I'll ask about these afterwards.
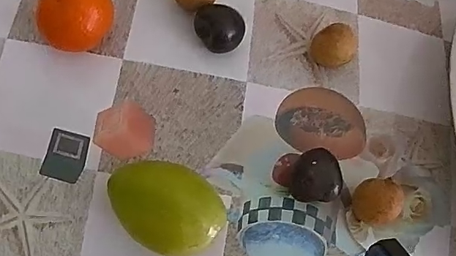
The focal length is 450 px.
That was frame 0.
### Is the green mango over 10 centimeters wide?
Nope.

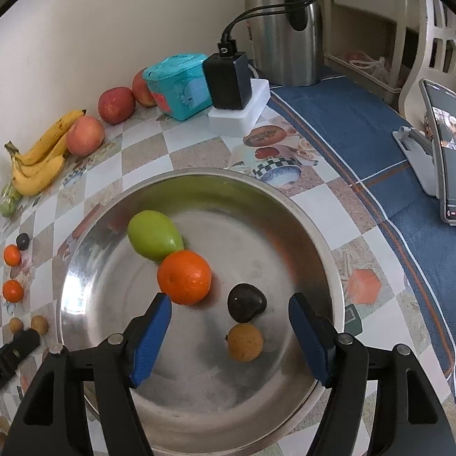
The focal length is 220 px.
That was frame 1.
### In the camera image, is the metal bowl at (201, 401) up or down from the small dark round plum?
down

